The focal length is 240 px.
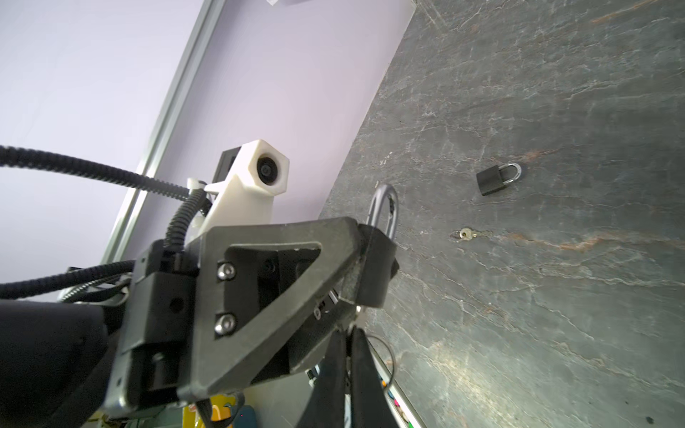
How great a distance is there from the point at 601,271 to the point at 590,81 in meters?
0.205

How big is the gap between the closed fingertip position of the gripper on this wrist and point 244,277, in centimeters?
5.4

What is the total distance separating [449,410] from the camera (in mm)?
286

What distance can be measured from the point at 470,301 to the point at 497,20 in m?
0.430

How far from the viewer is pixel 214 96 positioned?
0.516 meters

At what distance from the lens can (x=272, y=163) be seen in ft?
0.582

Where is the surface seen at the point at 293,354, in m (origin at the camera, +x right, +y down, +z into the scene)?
(-0.028, 0.074, 0.128)

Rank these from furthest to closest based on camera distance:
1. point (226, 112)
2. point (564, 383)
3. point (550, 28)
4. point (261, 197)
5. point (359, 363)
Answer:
point (226, 112) → point (550, 28) → point (564, 383) → point (261, 197) → point (359, 363)

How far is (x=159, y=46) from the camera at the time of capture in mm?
453

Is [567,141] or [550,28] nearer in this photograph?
[567,141]

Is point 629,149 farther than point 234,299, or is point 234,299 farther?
point 629,149

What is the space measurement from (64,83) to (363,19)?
2.023 ft

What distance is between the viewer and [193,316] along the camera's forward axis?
105 millimetres

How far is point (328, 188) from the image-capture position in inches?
27.08

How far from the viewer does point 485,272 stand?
0.302m

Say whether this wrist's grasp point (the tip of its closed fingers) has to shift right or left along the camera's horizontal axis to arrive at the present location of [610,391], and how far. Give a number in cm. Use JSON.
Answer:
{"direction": "right", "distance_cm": 22.2}

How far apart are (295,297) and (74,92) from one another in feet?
1.992

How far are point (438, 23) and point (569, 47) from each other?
29.4cm

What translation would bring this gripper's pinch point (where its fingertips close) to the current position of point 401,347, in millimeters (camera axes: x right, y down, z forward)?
(83, 147, 264)

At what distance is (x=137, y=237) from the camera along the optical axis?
527 millimetres

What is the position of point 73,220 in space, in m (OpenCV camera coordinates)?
(-0.537, 0.028, 0.471)

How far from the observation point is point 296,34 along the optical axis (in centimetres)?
55.5

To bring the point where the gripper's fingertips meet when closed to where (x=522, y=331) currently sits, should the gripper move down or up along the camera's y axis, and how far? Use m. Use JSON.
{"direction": "down", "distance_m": 0.076}

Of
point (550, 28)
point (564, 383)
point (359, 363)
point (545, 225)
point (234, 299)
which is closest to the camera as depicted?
point (359, 363)

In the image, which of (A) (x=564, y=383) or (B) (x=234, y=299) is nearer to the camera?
(B) (x=234, y=299)

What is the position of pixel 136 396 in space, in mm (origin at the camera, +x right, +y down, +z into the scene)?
(-74, 63, 85)

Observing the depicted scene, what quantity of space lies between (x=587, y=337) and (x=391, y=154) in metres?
0.382
